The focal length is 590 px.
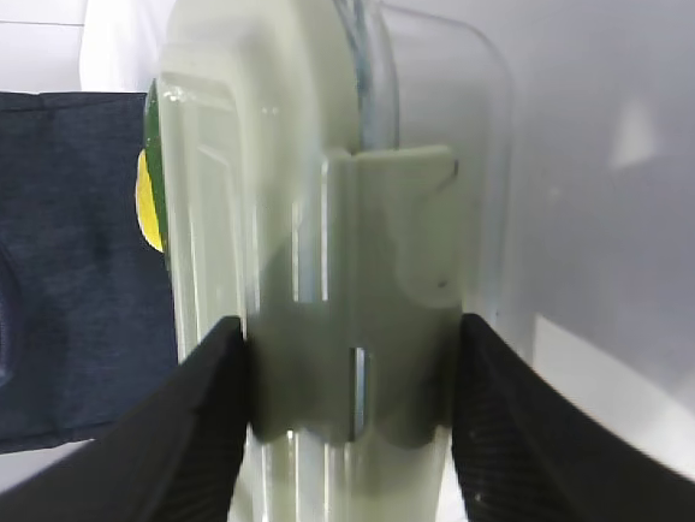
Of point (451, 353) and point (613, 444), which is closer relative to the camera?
point (613, 444)

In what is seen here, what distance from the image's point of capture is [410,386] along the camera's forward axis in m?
0.103

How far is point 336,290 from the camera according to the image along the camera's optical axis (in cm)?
9.5

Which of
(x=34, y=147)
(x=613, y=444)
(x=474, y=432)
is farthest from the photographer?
(x=34, y=147)

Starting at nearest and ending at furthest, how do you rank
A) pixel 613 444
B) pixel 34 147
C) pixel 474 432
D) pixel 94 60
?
pixel 613 444, pixel 474 432, pixel 34 147, pixel 94 60

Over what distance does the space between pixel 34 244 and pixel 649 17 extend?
0.391 meters

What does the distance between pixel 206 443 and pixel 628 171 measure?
0.085m

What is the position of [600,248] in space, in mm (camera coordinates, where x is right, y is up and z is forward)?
(49, 2, 115)

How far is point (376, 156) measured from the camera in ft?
0.294

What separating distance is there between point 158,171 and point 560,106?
0.207 m

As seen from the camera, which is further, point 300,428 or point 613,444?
point 300,428

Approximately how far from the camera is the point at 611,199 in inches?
4.36

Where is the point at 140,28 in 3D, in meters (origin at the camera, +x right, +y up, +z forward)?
(-0.164, 0.184, 0.462)

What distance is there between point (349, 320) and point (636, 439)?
64 millimetres

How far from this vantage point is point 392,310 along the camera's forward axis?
0.319ft

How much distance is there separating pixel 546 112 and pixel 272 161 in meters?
0.060

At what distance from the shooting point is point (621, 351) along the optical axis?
4.54 inches

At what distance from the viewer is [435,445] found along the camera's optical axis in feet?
0.364

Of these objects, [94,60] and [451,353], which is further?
[94,60]

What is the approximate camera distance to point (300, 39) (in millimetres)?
94

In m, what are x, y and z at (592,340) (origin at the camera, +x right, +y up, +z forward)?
(0.050, -0.016, 0.121)

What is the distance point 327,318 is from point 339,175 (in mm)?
24

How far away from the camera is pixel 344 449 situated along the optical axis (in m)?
0.104
